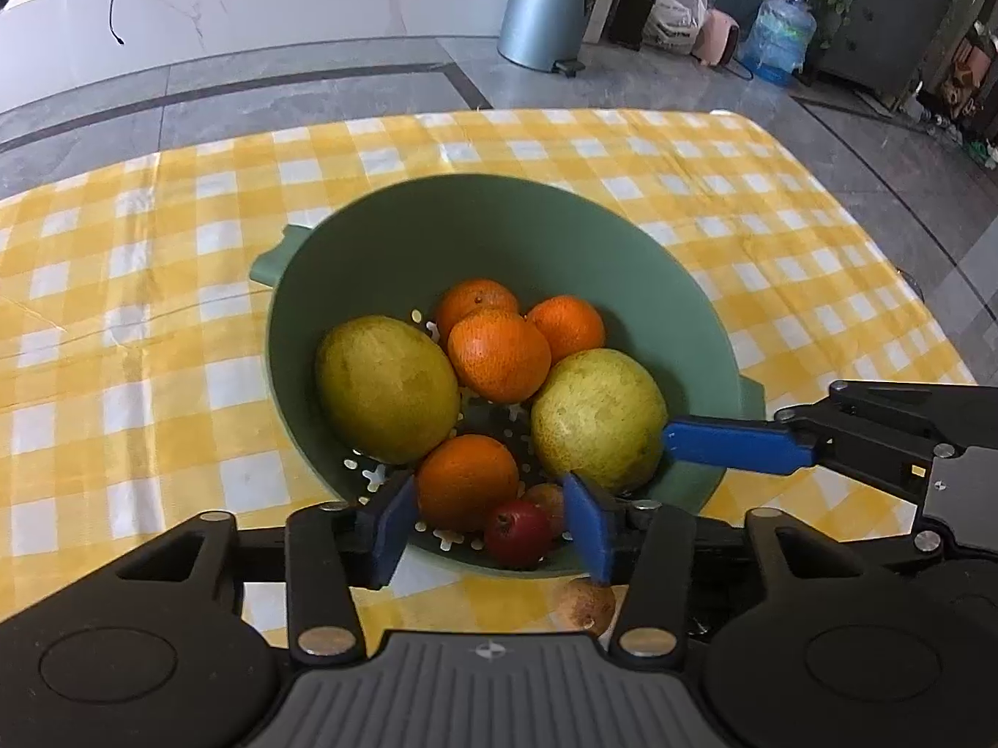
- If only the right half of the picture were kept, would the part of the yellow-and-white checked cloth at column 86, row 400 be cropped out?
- Yes.
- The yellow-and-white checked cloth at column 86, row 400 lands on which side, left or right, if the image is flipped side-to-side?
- Right.
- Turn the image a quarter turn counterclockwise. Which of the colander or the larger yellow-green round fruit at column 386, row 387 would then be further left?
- The colander.
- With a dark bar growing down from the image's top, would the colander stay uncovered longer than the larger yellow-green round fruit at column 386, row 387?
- No.
